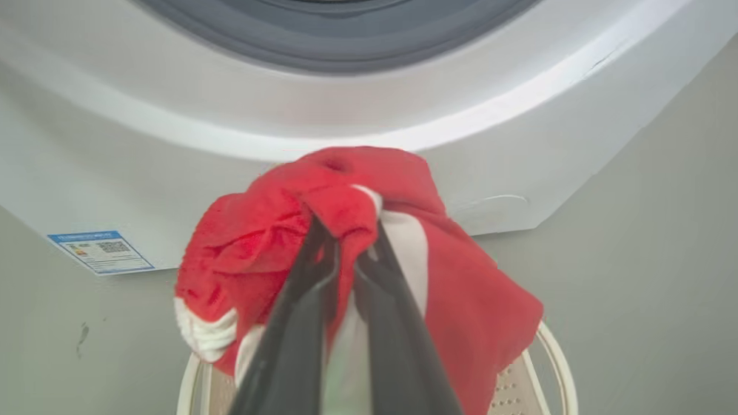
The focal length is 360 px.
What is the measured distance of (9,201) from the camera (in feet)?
0.97

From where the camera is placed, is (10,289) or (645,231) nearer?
(10,289)

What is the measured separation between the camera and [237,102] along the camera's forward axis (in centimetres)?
27.3

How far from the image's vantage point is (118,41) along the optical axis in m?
0.21

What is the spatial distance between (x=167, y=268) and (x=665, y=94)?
0.59 metres

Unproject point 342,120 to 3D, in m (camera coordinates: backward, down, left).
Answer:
(-0.309, -0.075, 0.024)

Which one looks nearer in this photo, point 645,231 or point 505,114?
point 505,114

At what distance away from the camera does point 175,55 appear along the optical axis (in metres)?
0.23

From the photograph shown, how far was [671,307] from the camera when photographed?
54.6 cm

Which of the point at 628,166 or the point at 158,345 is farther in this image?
the point at 628,166

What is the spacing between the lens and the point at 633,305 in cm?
54.2

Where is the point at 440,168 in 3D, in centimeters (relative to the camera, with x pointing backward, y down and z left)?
(-36.1, -3.9, -7.0)

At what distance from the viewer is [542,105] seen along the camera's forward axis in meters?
0.31

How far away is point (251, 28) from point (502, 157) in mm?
261

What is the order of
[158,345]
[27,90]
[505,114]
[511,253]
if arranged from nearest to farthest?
[27,90], [505,114], [158,345], [511,253]

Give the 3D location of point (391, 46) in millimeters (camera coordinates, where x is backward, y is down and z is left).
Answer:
(-258, -116, -16)

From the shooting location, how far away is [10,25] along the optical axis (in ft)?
0.62

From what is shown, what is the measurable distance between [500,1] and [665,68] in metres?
0.17

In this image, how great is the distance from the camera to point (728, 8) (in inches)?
9.91

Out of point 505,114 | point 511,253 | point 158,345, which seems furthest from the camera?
point 511,253

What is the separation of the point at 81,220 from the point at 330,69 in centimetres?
28.7

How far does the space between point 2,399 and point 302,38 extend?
536 mm

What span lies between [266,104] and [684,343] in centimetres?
63.7
